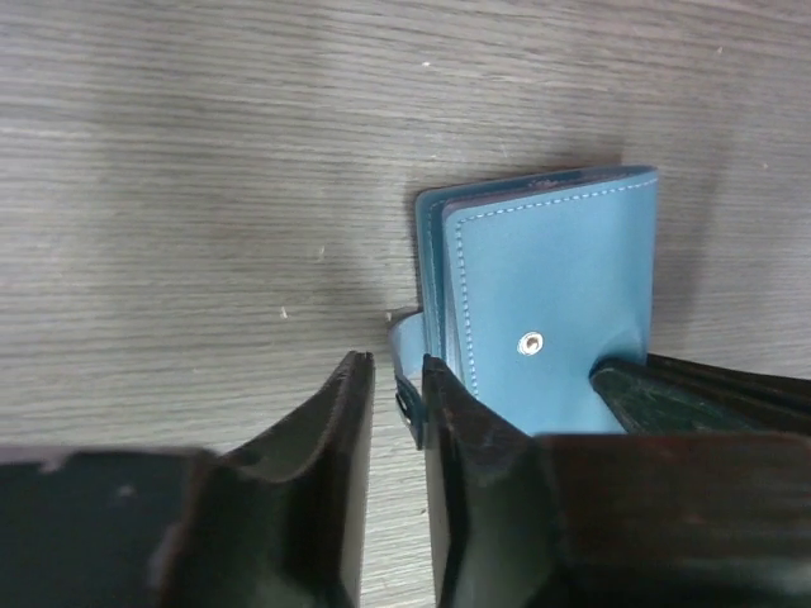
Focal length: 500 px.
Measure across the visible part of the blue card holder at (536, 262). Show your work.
Physical size ≈ 8.2 cm
Opposite edges: (415, 314), (650, 296)
Apparent size = √((650 − 415)² + (314 − 296)²) = 236 px
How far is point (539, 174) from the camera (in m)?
0.164
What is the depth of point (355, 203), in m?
0.151
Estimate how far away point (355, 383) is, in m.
0.116
